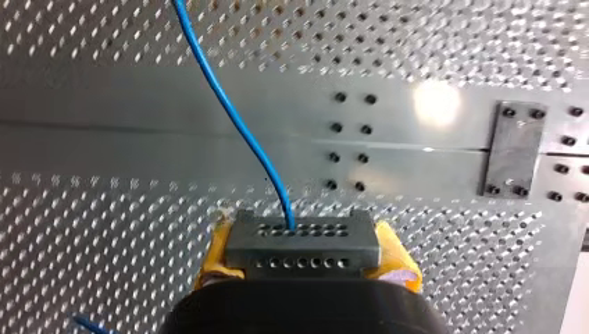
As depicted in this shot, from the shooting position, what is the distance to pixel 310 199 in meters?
0.445

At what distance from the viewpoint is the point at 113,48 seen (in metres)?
0.400

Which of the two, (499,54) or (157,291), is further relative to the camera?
(157,291)

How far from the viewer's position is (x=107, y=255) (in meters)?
0.455

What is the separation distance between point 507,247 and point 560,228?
0.196 feet

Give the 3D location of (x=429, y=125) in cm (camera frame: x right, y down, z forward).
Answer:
(13.6, -5.4, 42.7)

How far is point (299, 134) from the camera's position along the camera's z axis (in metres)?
0.426

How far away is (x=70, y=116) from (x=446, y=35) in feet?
1.236

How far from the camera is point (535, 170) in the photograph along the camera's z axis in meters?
0.436

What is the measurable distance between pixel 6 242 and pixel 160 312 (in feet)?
0.588

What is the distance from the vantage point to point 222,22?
15.62 inches

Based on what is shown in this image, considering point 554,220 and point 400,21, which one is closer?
point 400,21

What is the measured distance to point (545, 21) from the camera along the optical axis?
0.403m

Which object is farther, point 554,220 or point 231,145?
point 554,220

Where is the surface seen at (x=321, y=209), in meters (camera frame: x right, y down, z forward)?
(0.027, 0.033, 0.449)

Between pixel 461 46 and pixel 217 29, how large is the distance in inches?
9.30

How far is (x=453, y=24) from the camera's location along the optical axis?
15.82 inches

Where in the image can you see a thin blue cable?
[229,105]

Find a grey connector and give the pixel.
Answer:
(278, 241)
